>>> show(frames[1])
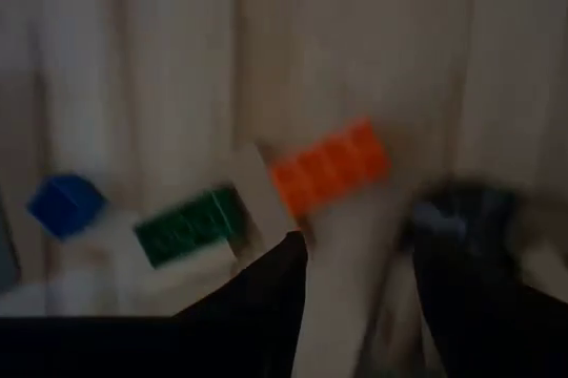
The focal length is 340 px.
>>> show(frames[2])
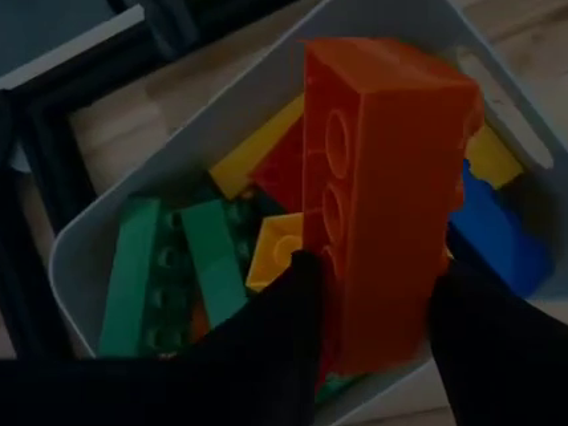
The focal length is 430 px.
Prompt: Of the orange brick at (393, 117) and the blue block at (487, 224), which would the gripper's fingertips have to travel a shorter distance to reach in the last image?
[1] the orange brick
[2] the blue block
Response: 1

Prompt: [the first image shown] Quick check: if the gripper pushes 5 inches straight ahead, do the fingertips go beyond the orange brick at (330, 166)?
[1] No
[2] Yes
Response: 2

